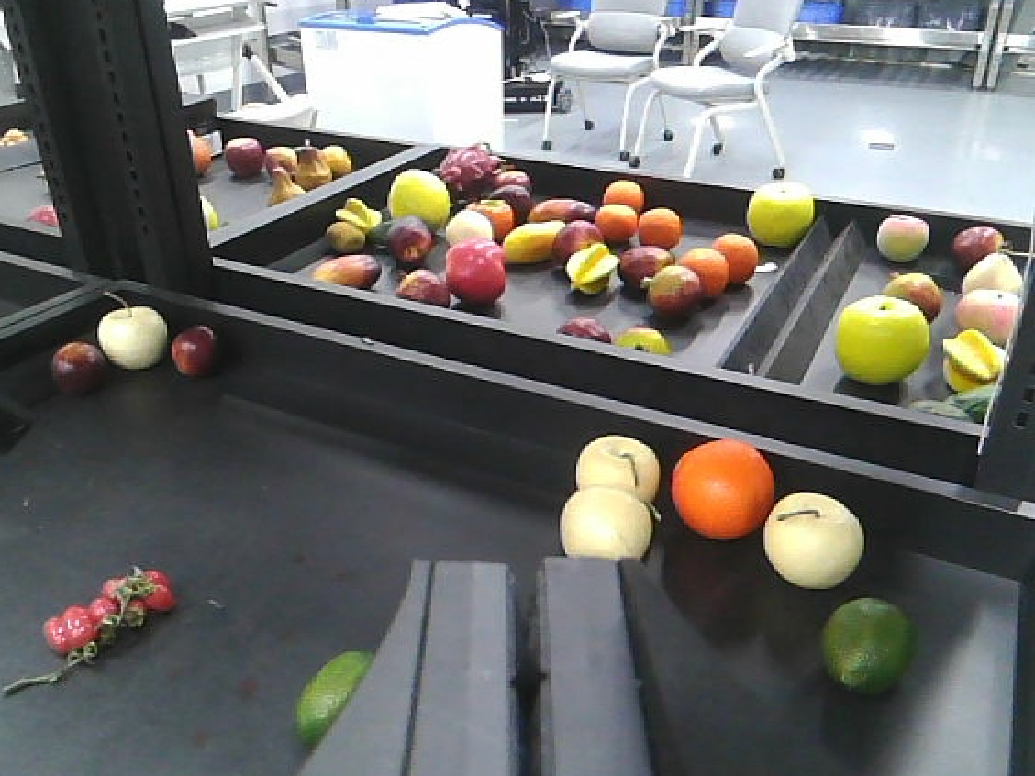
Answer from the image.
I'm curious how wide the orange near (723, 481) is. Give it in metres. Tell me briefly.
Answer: The real-world width of the orange near (723, 481) is close to 0.090 metres.
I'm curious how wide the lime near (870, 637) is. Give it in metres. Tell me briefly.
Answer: The real-world width of the lime near (870, 637) is close to 0.065 metres.
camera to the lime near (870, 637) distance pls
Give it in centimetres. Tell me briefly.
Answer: In camera coordinates, the lime near (870, 637) has a depth of 67.3 centimetres.
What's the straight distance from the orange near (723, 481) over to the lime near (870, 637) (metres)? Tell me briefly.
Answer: A string stretched from the orange near (723, 481) to the lime near (870, 637) would measure 0.188 metres.
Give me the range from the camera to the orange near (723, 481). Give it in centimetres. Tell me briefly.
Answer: From where the picture was taken, the orange near (723, 481) is about 81.4 centimetres away.
